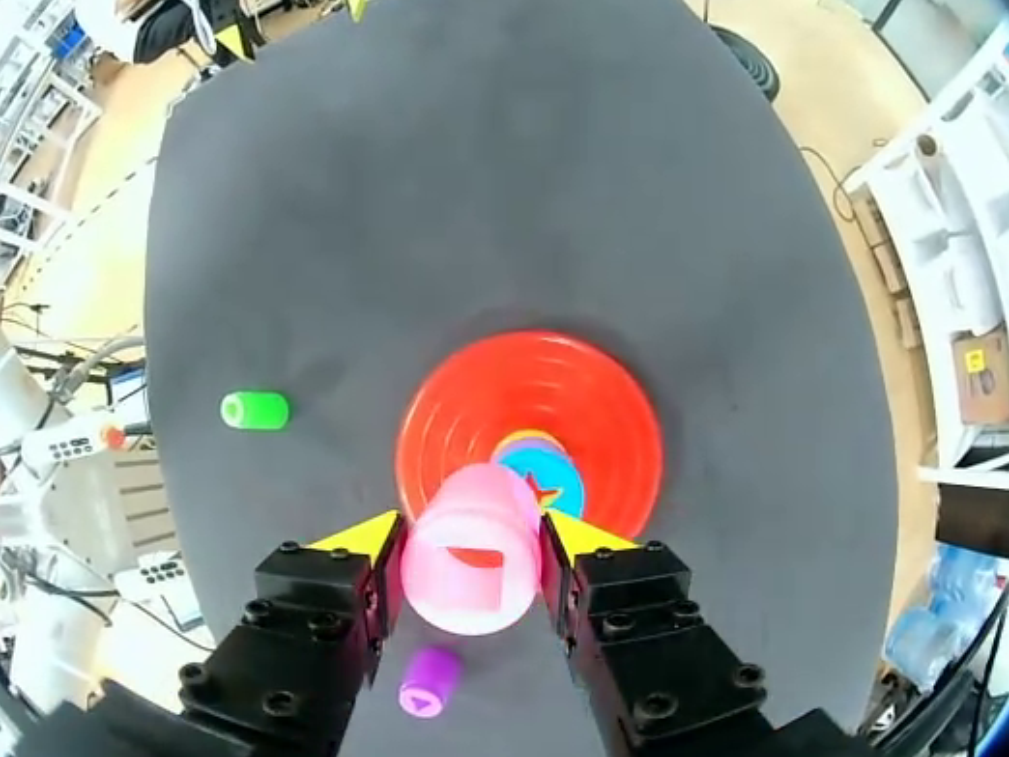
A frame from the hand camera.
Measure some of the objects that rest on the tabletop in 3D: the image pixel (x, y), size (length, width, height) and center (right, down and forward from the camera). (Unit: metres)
purple plastic cylinder: [432, 676]; [0.034, 0.034, 0.053]; [-0.049, 0.212, 0.228] m
green plastic cylinder: [258, 410]; [0.026, 0.025, 0.053]; [-0.174, 0.024, 0.253] m

